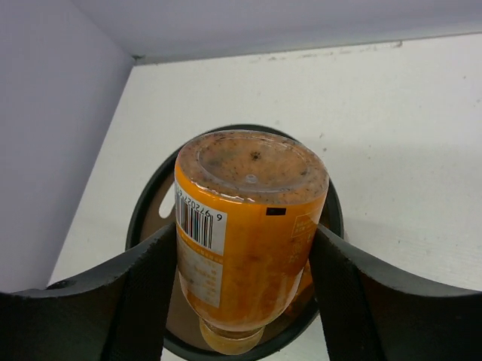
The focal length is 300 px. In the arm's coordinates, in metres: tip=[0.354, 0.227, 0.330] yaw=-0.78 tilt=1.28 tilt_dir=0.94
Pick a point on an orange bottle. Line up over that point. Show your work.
Orange bottle: at (245, 241)
Spot straight below the gripper: (244, 220)
Gap right in the image ≈ 0.019 m
Gap up in the image ≈ -0.018 m
Image right, in the arm's axes = (cos(yaw), sin(yaw)) = (cos(-0.78), sin(-0.78)) = (0.711, -0.703)
Image up, in the arm's axes = (-sin(yaw), cos(yaw)) = (0.703, 0.711)
Move = gap right × image right + gap up × image up = 0.019 × (0.711, -0.703) + (-0.018) × (0.703, 0.711) = (0.001, -0.026) m
New position = tip + move = (0.354, 0.227) + (0.001, -0.026) = (0.355, 0.201) m
Length of the move = √(0.001² + (-0.026)²) = 0.026 m
Lined up to begin with (within 0.02 m)? 0.026 ≥ 0.02, so no
